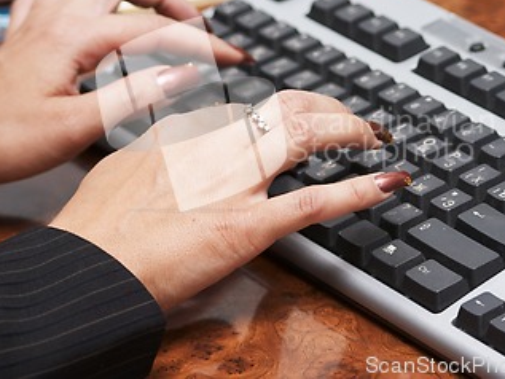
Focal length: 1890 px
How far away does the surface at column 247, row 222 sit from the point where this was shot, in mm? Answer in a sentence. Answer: I'd estimate 765 mm.
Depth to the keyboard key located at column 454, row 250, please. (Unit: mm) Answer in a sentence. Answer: I'd say 746 mm.
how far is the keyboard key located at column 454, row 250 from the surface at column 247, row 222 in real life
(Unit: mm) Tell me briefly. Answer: Close to 85 mm.
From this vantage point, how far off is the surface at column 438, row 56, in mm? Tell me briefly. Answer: Maybe 853 mm.
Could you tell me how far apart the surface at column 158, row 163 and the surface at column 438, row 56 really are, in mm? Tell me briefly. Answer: approx 142 mm
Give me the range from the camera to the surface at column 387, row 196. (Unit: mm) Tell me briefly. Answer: 770 mm or so.
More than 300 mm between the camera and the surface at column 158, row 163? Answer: yes
